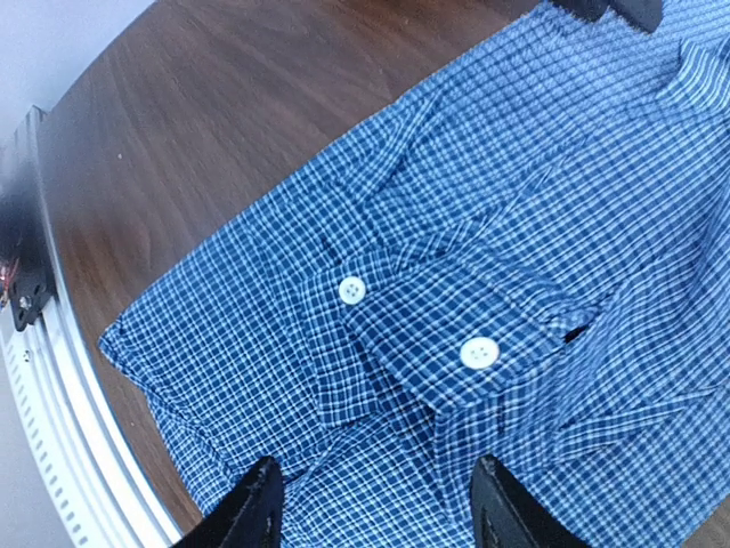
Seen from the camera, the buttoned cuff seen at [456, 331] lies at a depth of 6.0 inches.
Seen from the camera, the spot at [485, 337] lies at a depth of 5.8 inches.
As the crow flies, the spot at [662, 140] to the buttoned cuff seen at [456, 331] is 5.9 inches.
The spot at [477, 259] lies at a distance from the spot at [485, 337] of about 1.4 inches.
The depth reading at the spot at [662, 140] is 6.1 inches.
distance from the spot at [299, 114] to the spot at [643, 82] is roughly 8.4 inches
